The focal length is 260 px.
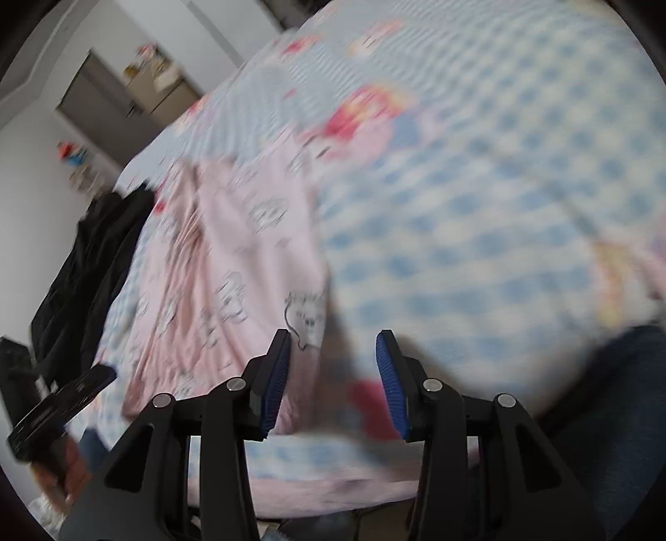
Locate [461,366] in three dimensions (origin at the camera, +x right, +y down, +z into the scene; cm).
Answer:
(6.6, 4.7, 11.5)

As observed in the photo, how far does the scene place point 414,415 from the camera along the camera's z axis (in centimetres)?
6.6

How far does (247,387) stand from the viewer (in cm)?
7.6

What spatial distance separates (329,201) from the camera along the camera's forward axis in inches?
7.95

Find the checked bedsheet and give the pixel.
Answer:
(479,217)

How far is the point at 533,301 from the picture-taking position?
0.351 ft

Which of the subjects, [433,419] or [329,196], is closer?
[433,419]

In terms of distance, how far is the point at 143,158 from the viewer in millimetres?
1010

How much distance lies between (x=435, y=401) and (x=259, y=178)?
0.910 ft

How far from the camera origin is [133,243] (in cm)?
46.3

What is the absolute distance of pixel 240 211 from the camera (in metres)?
0.25

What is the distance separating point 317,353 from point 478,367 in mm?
91

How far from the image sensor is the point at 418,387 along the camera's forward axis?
0.07 metres

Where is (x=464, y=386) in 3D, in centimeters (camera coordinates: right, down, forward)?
(6.7, 5.7, 11.1)

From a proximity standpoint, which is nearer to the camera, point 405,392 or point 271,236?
point 405,392

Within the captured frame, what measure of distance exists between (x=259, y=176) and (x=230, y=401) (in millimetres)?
262

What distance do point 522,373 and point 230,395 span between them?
5.25 inches

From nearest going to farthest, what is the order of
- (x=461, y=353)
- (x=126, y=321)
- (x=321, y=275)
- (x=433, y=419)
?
(x=433, y=419)
(x=461, y=353)
(x=321, y=275)
(x=126, y=321)
